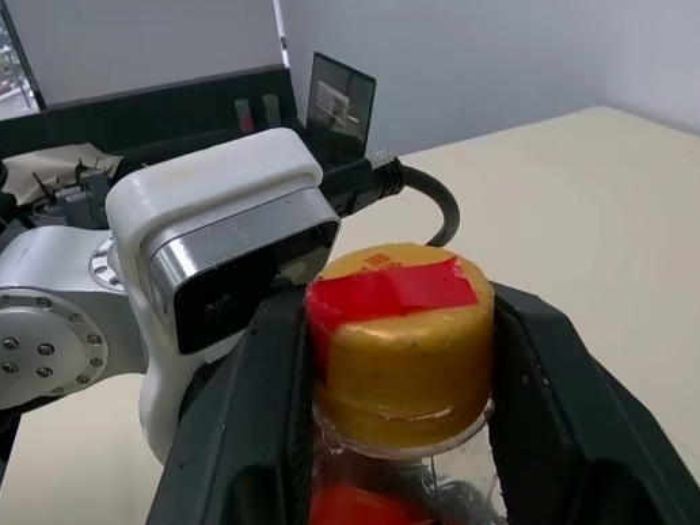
Q: what is distance of the yellow cap at column 402, row 338 to the camera
A: 7.4 cm
Q: what is distance of the point at column 464, row 301 to the camera
A: 8.1 cm
Q: what is distance of the point at column 319, row 394 to the camera
A: 8.3 cm
Q: what is distance of the point at column 68, row 239 to the camera
A: 20.6 cm
Q: what is distance of the point at column 369, row 288 to the camera
A: 8.4 cm
